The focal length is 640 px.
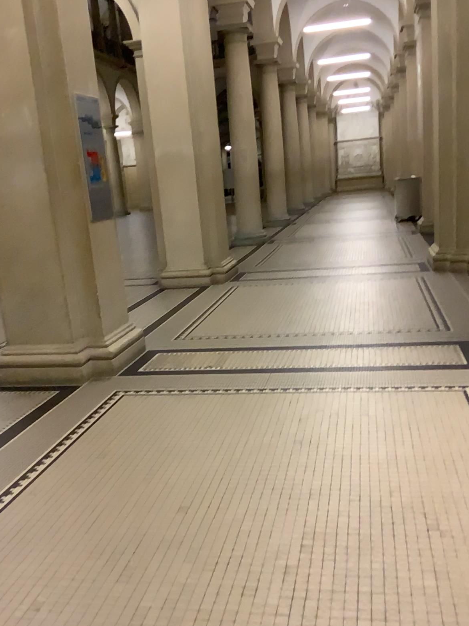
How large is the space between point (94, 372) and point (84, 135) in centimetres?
176

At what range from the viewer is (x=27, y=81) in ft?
14.6

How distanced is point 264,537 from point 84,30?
3.80 m

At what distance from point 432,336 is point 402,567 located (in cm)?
290

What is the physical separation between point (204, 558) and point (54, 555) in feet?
1.98

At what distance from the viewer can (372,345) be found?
485cm

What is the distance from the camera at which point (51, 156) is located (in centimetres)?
459

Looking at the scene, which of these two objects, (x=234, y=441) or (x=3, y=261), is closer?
(x=234, y=441)

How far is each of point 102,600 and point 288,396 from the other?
2.11m

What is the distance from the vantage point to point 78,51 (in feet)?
15.0

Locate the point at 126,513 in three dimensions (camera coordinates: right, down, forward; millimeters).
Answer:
(-468, 875, 2775)

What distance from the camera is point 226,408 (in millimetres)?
3991

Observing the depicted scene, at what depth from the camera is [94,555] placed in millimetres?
2478

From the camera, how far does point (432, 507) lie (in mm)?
2599

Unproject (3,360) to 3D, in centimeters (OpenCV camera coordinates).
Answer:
(-171, 35, 476)

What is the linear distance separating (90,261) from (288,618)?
3.36 metres

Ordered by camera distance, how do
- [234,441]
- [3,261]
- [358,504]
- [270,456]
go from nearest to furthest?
[358,504]
[270,456]
[234,441]
[3,261]

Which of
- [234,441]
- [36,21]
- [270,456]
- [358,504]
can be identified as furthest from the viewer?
[36,21]

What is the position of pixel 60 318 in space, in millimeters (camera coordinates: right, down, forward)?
(-1325, 44, 4883)

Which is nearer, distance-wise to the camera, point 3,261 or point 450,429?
point 450,429

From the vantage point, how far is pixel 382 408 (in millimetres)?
3717

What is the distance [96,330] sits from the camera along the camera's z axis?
4.95 m
